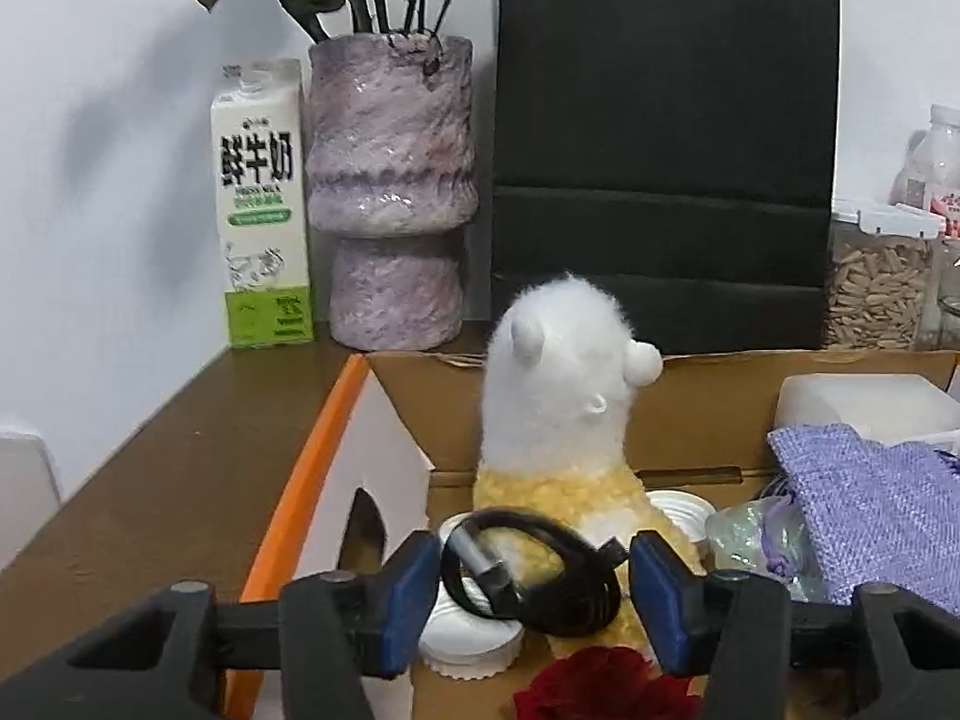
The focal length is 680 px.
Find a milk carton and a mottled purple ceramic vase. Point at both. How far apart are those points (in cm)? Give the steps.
Milk carton: pixel (256, 109), depth ≈ 46.8 cm
Mottled purple ceramic vase: pixel (387, 163), depth ≈ 45.5 cm
Gap in the image plane ≈ 12.6 cm
Depth gap = 46.8 − 45.5 = 1.3 cm
Distance = √(gap in the image plane² + depth gap²) = √(12.6² + 1.3²) = 12.7 cm
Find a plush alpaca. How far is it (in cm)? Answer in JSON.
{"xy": [565, 361], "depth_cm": 21.9}
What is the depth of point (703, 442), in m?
0.344
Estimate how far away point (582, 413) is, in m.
0.224
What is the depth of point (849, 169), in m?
0.578
